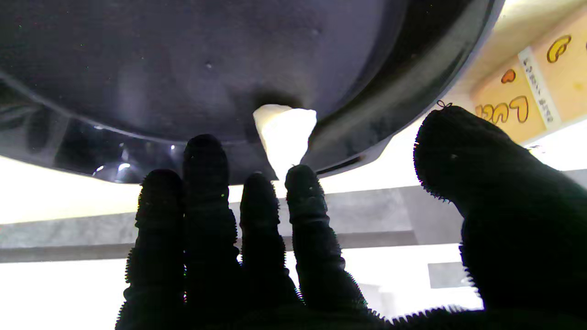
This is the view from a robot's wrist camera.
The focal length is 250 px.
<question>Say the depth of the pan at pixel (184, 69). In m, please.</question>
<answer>About 0.126 m</answer>
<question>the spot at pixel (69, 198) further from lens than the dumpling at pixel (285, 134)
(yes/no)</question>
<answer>Yes</answer>
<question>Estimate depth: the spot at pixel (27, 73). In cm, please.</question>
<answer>About 11.6 cm</answer>
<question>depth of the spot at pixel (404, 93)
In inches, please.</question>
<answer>About 5.0 in</answer>
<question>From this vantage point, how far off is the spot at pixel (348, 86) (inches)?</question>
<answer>About 5.9 in</answer>
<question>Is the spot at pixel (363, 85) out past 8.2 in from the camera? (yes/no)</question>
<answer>No</answer>
